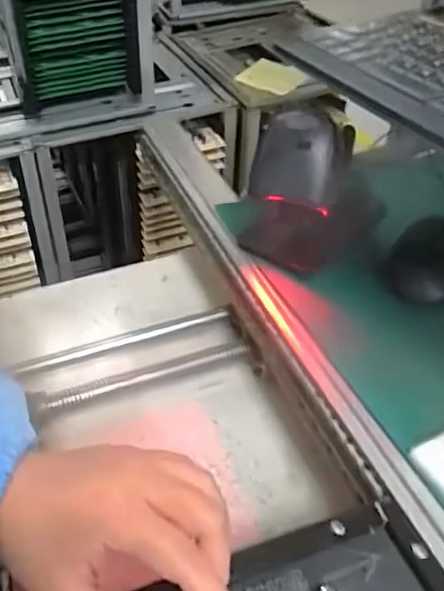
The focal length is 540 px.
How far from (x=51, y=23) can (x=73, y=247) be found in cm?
82.4

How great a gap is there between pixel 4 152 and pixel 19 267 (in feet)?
0.652

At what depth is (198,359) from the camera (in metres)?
0.531

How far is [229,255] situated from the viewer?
1.711 ft

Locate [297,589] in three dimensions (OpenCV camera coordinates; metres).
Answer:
(0.037, 0.158, 0.335)

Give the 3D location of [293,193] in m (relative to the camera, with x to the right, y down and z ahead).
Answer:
(0.056, -0.086, 0.445)

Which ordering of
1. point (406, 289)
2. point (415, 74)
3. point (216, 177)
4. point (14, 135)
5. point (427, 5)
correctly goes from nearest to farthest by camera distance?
point (415, 74)
point (406, 289)
point (427, 5)
point (216, 177)
point (14, 135)

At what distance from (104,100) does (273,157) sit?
45.3cm

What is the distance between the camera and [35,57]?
0.687 metres

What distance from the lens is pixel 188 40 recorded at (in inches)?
40.06

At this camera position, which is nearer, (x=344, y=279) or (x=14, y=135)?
(x=344, y=279)

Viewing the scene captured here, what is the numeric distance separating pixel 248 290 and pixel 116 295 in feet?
0.632

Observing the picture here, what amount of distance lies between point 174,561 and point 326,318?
0.256 metres

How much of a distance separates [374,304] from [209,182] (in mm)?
246

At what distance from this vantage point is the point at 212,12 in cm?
110.6

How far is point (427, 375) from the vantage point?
1.677 feet

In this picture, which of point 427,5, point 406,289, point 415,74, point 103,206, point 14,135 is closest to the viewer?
point 415,74

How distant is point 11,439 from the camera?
1.041 ft

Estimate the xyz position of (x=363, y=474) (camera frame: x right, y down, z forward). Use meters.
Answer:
(0.087, 0.112, 0.393)

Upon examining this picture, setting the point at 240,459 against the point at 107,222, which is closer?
the point at 240,459

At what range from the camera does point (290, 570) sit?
344mm

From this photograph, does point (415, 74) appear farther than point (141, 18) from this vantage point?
No

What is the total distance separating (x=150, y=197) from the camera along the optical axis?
2.755 feet
